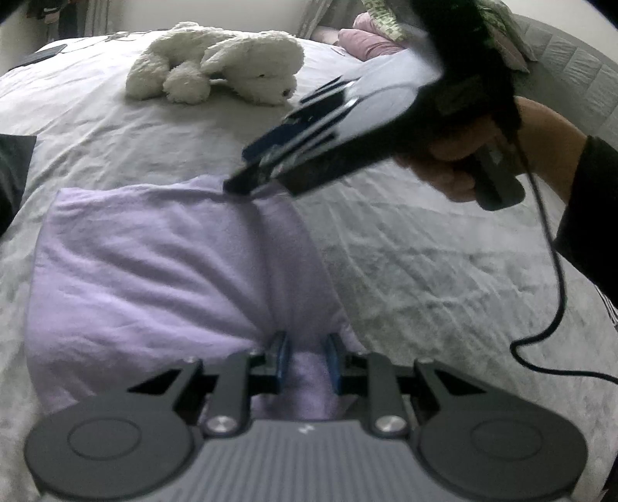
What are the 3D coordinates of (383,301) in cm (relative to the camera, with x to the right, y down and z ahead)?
(5.7, 2.1, 20.6)

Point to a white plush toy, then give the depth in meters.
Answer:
(220,70), 0.311 meters

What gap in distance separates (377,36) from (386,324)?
1.164m

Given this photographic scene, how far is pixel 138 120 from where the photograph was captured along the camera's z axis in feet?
0.895

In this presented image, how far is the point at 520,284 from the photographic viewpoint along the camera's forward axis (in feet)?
0.915

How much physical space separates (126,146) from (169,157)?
0.185ft

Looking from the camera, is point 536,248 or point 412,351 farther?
point 536,248

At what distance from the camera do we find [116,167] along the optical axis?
0.708 ft

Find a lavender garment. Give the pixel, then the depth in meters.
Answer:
(162, 270), 0.148 meters

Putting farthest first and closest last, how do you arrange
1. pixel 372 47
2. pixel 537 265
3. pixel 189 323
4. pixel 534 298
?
pixel 372 47 > pixel 537 265 > pixel 534 298 > pixel 189 323

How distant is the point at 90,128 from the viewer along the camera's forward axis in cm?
24.4

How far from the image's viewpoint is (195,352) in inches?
5.00

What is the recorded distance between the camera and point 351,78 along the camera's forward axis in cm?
16.8

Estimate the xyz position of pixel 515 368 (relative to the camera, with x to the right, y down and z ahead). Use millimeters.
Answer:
(189, 87, 201)

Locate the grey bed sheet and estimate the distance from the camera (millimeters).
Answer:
[406, 263], 237 millimeters

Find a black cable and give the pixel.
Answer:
[561,293]

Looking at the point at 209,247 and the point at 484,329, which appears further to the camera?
the point at 484,329

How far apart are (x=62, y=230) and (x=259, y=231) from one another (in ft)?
0.437

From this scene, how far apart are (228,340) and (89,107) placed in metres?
0.407

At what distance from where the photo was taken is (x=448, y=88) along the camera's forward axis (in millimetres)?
103

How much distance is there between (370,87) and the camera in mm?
139
